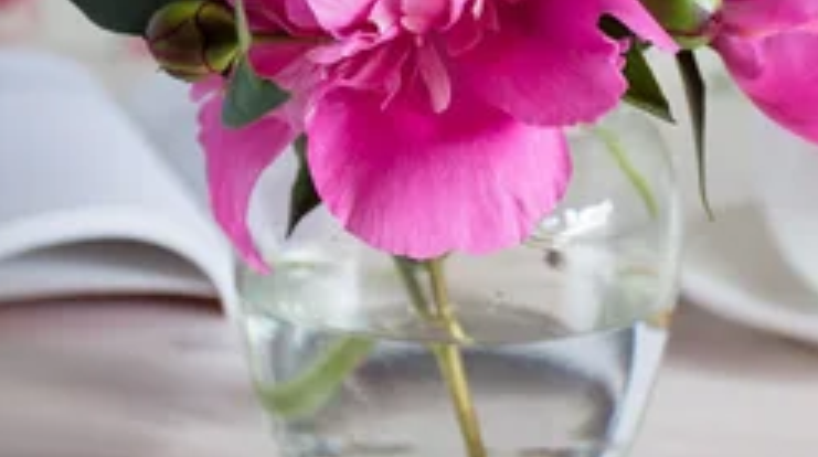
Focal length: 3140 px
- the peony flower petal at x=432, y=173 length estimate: 6.5 cm
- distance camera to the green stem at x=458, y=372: 74.3 cm
